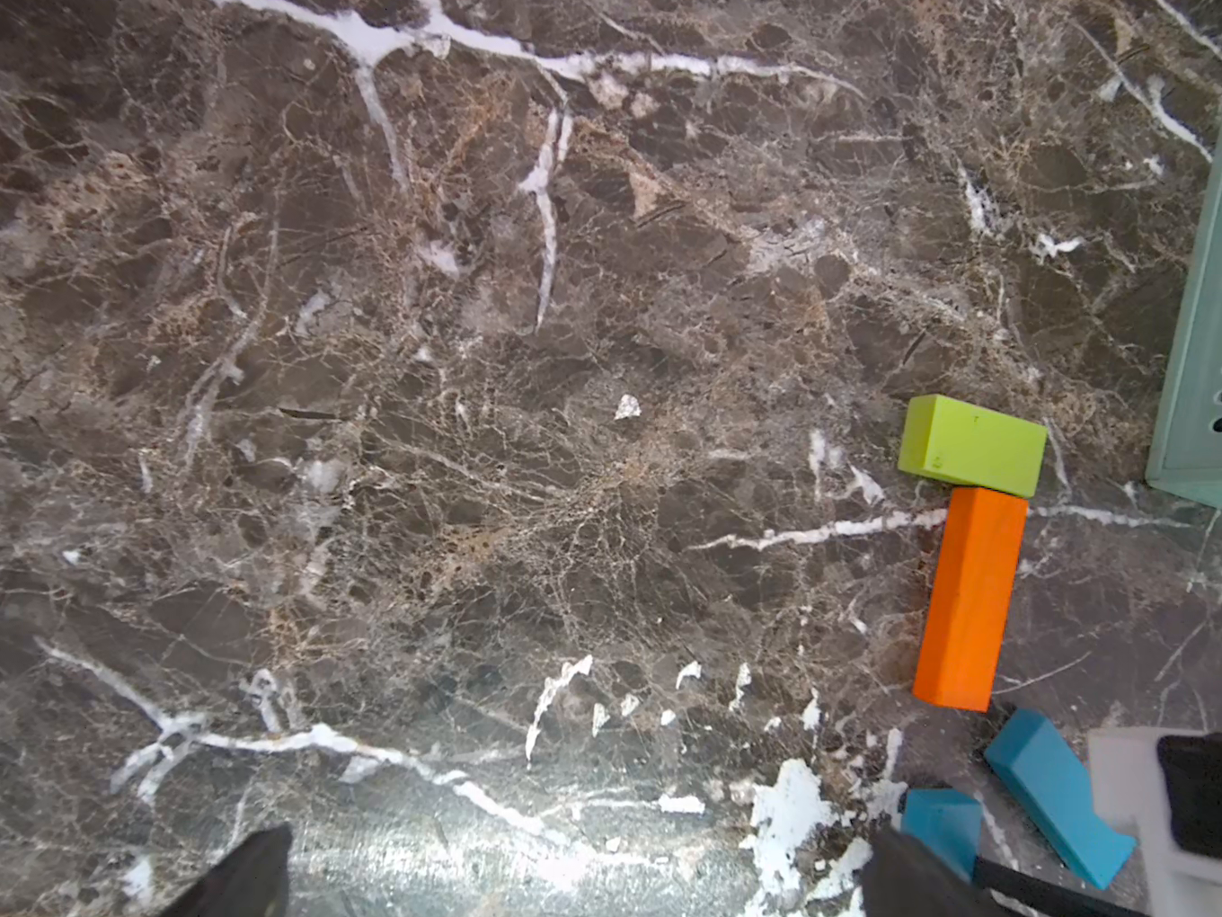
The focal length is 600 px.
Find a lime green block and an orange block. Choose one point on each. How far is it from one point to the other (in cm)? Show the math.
Lime green block: at (967, 445), depth ≈ 25.4 cm
Orange block: at (985, 520), depth ≈ 25.8 cm
Gap across the image ≈ 3.1 cm
Depth gap = 25.8 - 25.4 = 0.4 cm
Straight-line distance = √(gap across the image² + depth gap²) = √(3.1² + 0.4²) = 3.1 cm
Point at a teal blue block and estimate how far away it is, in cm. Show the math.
Location: (943, 815)
Edges: (901, 822), (979, 840)
Apparent size = √((979 - 901)² + (840 - 822)²) = 80 px
True size ≈ 3.7 cm
Distance from the camera = focal length × true size / apparent size = 600 × 3.7 / 80 = 27.8 cm
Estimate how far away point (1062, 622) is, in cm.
29.4
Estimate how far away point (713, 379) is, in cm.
23.8
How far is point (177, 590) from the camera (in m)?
0.196
